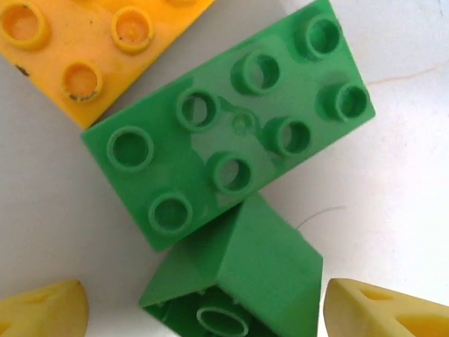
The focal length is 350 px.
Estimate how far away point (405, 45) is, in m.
0.106
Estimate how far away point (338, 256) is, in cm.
11.2
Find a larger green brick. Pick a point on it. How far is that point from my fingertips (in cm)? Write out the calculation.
Where the fingertips would meet: at (204, 297), depth ≈ 9.4 cm
Larger green brick: at (182, 156), depth ≈ 7.7 cm
Ahead = object depth − fingertip depth = 7.7 − 9.4 = -1.7 cm
Right of the fingertips ≈ -0.5 cm
Down from the fingertips ≈ -3.8 cm
Distance = √(ahead² + right² + down²) = √((-1.7)² + (-0.5)² + (-3.8)²) = 4.2 cm
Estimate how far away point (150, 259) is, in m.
0.098
